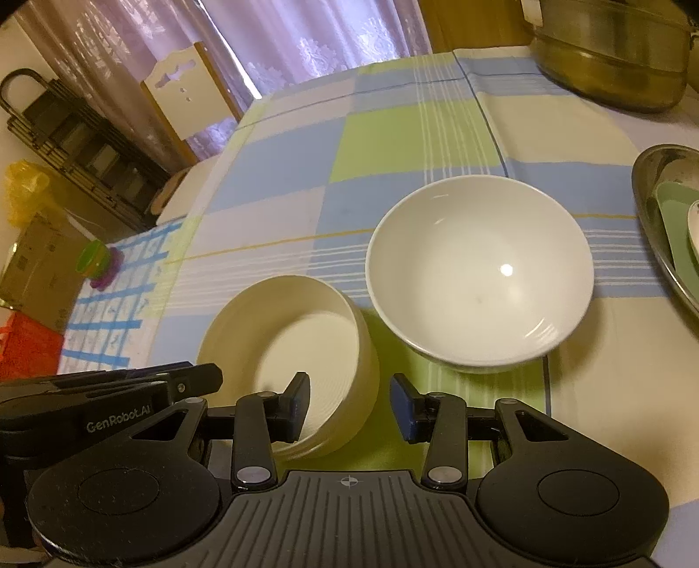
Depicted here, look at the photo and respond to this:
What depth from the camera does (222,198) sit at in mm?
393

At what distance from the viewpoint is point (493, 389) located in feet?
0.603

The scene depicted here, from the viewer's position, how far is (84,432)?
82 mm

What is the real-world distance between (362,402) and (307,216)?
0.200m

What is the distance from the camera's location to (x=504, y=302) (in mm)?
193

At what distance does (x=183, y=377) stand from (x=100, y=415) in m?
0.074

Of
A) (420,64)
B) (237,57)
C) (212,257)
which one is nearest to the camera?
(212,257)

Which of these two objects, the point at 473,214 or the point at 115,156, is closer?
the point at 473,214

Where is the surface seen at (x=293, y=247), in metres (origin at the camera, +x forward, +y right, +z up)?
(0.299, -0.051, 0.052)

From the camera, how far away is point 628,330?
16.0cm

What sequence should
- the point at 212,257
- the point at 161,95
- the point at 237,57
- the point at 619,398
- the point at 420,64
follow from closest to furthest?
1. the point at 619,398
2. the point at 212,257
3. the point at 420,64
4. the point at 161,95
5. the point at 237,57

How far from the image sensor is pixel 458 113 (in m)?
0.326

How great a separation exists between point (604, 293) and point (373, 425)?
0.185 metres

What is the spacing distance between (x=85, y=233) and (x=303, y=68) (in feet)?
4.704

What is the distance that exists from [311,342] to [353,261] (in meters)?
0.076

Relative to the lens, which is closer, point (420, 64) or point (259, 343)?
point (259, 343)

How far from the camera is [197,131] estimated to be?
1.192 m

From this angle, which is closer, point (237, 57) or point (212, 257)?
point (212, 257)

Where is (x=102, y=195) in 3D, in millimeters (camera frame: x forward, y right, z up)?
(1459, -1448, 634)

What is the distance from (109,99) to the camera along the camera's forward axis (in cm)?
125.9

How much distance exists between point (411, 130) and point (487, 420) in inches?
13.53

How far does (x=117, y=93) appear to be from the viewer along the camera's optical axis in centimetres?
123.3

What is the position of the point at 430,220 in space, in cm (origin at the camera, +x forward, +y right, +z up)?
(20.1, 5.3, 5.3)
